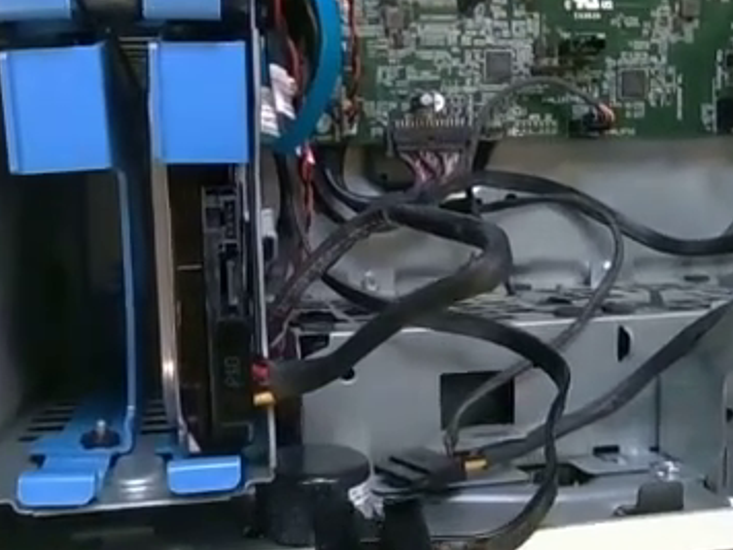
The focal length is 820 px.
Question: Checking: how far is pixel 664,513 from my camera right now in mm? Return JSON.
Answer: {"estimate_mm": 197}

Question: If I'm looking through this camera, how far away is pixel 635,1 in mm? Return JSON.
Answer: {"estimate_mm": 344}

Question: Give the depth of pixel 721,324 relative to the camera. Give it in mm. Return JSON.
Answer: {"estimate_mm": 234}

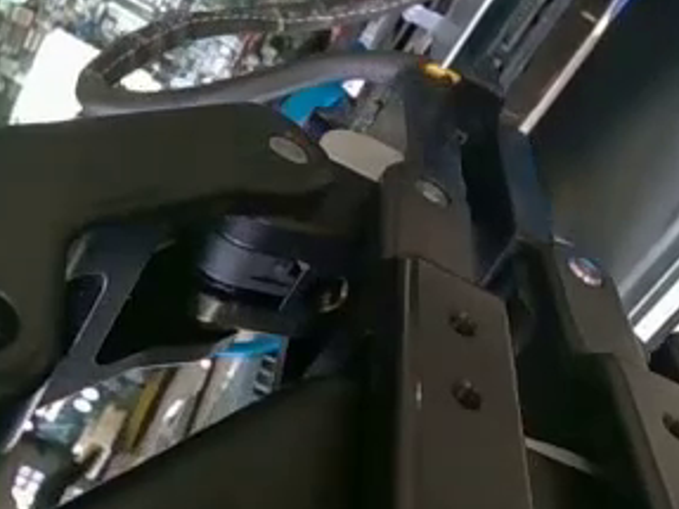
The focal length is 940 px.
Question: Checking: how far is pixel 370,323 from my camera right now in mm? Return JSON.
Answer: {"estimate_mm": 97}

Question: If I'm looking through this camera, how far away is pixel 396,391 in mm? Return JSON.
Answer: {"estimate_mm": 82}

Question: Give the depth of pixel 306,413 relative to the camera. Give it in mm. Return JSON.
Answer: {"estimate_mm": 86}

